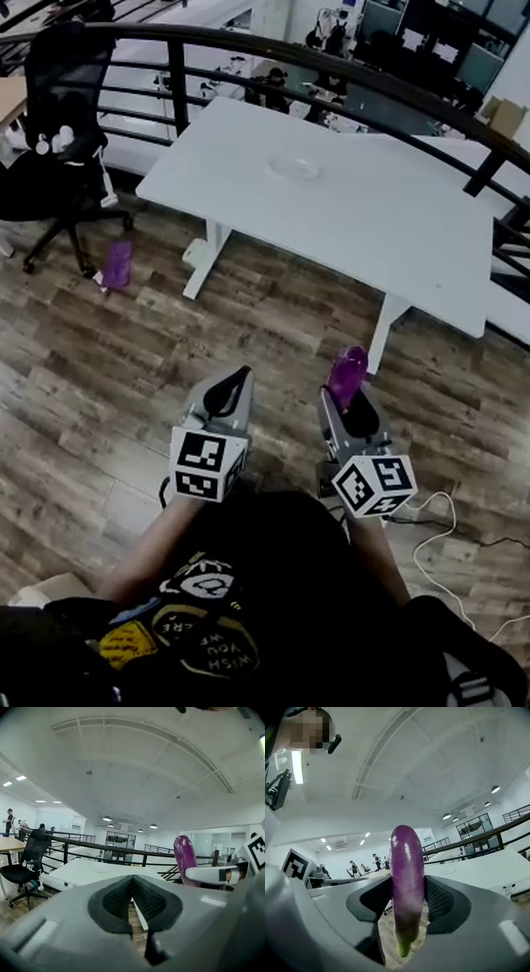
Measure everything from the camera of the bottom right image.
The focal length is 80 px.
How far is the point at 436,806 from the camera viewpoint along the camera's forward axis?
447.5 cm

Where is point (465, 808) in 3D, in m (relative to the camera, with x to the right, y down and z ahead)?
(5.428, -2.577, 4.583)

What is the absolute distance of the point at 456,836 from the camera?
6.288 metres

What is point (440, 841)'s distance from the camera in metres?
5.964

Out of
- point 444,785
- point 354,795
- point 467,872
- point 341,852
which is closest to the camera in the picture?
point 467,872

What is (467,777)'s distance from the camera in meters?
2.293

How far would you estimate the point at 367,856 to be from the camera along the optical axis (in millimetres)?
7816

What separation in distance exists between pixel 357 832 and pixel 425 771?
331.7 cm

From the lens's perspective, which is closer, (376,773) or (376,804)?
(376,773)

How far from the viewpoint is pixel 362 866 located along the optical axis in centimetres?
741.4

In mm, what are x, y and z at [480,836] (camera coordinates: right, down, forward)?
(1045, -41, 663)

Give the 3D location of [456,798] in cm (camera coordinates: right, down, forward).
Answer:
(381.6, -275.5, 394.4)

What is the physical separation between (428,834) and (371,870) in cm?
655.1

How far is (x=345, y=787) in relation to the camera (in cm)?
205.6

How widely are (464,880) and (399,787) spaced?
11.408 ft

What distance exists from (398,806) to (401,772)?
1570mm

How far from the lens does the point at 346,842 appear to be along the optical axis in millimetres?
6875

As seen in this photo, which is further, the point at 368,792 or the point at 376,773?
the point at 368,792

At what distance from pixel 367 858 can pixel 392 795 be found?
261.86 inches

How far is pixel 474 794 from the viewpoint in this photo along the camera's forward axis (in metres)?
3.461

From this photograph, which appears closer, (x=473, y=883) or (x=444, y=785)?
(x=473, y=883)

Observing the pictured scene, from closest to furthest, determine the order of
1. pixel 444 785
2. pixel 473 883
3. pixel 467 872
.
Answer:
pixel 473 883, pixel 467 872, pixel 444 785

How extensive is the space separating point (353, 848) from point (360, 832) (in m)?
5.750
